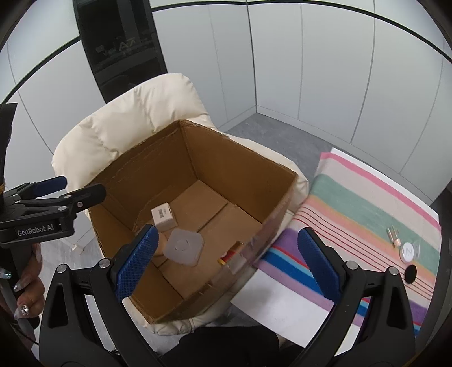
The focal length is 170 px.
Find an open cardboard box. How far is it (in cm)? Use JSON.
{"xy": [242, 157], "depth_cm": 30.4}
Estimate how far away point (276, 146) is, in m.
1.209
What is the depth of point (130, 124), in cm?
43.6
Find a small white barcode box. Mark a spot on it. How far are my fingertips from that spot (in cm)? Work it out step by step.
Where the fingertips would meet: pixel (228, 226), depth: about 12.9 cm
Small white barcode box: pixel (163, 216), depth: about 40.2 cm
Ahead = object depth - fingertip depth = 40.2 - 12.9 = 27.3 cm
Right of the fingertips: about -15.7 cm
Down from the fingertips: about 5.8 cm
Total distance = sqrt(ahead^2 + right^2 + down^2) = sqrt(27.3^2 + (-15.7)^2 + 5.8^2) = 32.0 cm
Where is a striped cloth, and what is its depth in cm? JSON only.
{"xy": [361, 214], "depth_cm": 34.1}
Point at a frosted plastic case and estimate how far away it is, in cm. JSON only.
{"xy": [184, 246], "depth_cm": 36.4}
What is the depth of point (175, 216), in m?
0.456
